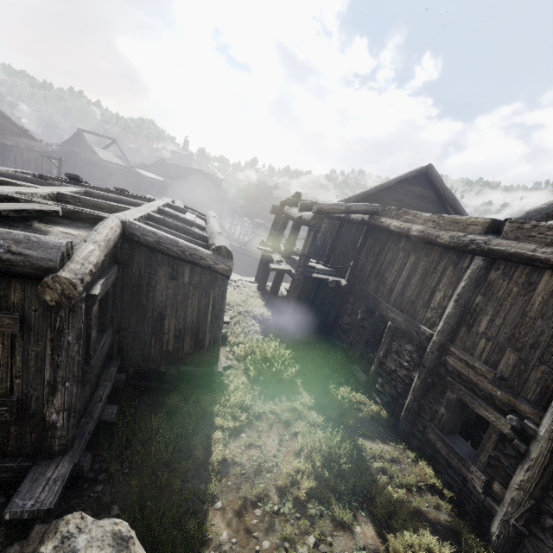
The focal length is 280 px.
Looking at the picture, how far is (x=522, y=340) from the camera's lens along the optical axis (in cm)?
502

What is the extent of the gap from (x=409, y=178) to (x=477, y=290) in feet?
36.0

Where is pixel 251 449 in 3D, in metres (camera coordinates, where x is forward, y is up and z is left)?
(5.49, -3.44, 0.51)

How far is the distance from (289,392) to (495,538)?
4558 millimetres

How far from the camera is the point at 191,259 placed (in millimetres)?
5969

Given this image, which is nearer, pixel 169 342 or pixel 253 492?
pixel 253 492

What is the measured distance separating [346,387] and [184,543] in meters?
5.54

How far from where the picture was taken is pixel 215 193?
6138 centimetres

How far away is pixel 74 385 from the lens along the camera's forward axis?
3.85 metres

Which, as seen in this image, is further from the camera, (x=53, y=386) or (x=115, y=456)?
(x=115, y=456)

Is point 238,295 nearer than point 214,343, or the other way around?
point 214,343

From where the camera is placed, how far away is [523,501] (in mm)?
4402

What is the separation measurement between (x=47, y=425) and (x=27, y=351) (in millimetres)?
1098

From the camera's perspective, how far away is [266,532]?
4.18 m

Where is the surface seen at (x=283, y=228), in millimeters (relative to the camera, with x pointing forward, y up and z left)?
(14367, 2492, -382)

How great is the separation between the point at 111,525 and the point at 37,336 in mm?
2333

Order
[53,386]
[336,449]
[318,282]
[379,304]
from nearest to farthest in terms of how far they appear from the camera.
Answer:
1. [53,386]
2. [336,449]
3. [379,304]
4. [318,282]

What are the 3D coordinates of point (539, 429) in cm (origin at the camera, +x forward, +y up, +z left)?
(446, -246, -424)

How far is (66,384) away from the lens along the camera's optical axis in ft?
12.2

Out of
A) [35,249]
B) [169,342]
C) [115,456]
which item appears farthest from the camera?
[169,342]

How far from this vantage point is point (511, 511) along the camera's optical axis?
450cm

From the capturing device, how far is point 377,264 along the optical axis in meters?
9.55

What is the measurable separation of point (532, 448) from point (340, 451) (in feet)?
10.1
